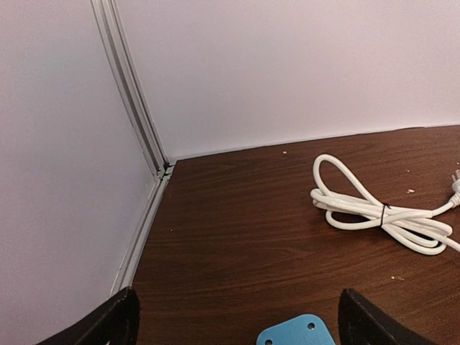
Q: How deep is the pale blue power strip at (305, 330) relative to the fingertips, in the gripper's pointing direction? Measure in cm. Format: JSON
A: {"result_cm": 3.4}
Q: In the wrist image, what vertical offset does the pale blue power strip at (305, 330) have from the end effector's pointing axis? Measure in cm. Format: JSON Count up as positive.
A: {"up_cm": -8.6}
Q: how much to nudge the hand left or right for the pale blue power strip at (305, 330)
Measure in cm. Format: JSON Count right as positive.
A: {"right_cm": 5.3}
